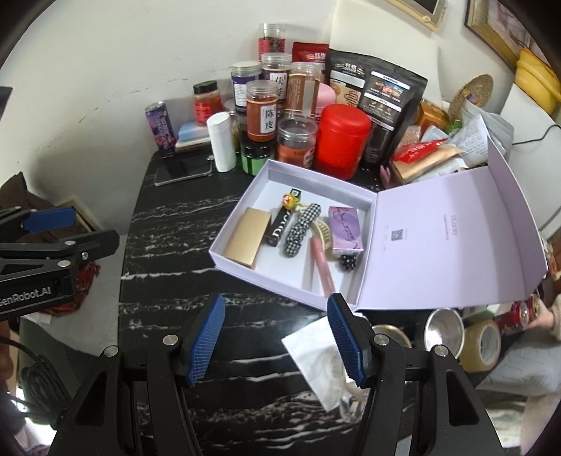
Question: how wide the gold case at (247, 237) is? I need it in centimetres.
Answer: about 4.6 cm

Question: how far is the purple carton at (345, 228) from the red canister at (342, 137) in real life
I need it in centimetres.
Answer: about 17.2 cm

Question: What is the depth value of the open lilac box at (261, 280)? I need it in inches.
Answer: about 11.8 in

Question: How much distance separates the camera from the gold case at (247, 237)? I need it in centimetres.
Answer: about 32.9 cm

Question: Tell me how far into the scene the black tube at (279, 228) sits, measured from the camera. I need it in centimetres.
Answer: about 35.2 cm

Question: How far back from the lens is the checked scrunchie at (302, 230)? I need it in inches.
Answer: about 13.5 in

